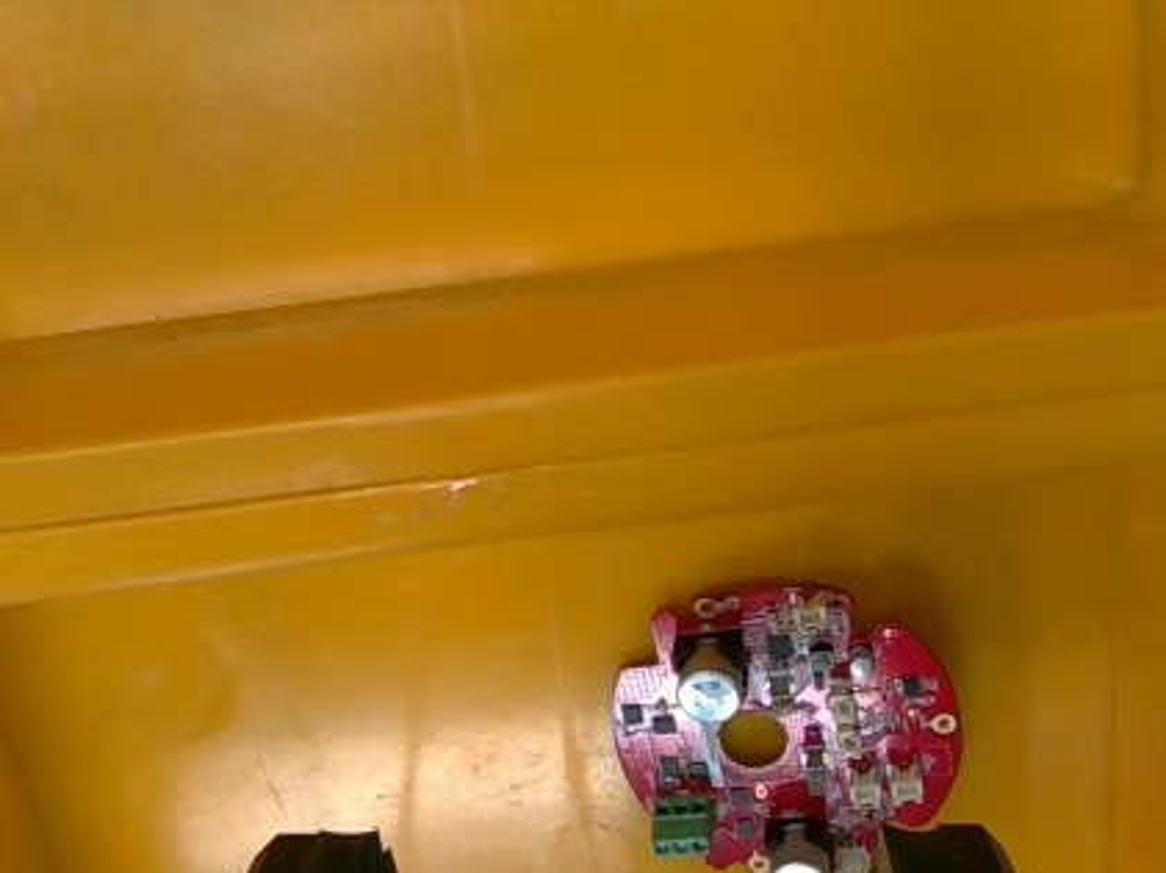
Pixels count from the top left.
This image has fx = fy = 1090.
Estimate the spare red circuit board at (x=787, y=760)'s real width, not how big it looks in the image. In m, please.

About 0.092 m, judging by the image.

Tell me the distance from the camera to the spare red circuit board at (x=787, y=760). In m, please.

About 0.291 m from the camera.

